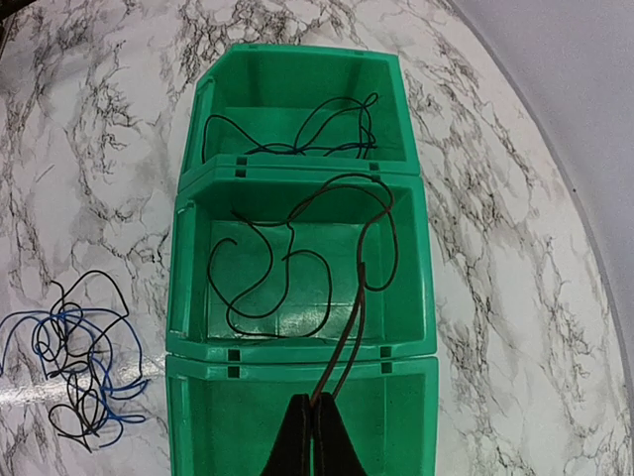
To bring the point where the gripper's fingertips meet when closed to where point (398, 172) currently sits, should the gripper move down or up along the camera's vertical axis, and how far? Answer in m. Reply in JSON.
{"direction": "up", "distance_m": 0.095}

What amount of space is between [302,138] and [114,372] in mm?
270

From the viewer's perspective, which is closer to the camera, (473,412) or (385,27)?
(473,412)

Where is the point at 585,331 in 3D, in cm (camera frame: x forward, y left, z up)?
(29.2, -31.8, -11.0)

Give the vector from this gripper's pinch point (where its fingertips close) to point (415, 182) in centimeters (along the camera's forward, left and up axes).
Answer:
(13.0, -7.2, 8.8)

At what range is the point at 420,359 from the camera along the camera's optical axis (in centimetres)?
19.1

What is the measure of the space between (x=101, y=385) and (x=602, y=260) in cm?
56.5

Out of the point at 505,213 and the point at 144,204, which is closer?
the point at 144,204

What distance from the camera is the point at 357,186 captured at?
22.3 centimetres

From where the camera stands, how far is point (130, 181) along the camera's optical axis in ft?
0.945

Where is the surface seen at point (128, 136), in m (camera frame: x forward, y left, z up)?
(0.302, 0.182, 0.099)

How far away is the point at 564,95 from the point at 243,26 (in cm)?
41.5

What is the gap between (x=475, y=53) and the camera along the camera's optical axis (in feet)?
1.283

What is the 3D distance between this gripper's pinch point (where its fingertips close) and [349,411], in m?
0.182

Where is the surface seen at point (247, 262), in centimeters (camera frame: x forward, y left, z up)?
(27.6, 5.0, -2.2)

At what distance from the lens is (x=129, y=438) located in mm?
224

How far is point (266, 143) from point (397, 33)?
0.805ft

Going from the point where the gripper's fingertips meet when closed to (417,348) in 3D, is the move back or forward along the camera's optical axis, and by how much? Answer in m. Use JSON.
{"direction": "forward", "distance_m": 0.100}

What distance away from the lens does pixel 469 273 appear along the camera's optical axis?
0.296m

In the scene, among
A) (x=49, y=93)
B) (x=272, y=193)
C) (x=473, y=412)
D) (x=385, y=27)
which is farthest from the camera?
(x=385, y=27)

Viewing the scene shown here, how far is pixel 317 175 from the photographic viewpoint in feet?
0.718

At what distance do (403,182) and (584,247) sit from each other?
29.4 cm

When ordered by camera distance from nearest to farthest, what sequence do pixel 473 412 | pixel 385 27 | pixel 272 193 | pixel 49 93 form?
pixel 272 193 < pixel 473 412 < pixel 49 93 < pixel 385 27

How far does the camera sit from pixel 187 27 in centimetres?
35.2

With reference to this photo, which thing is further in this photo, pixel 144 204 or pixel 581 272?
pixel 581 272

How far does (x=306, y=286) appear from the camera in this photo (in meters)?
0.275

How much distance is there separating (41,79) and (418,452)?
0.552m
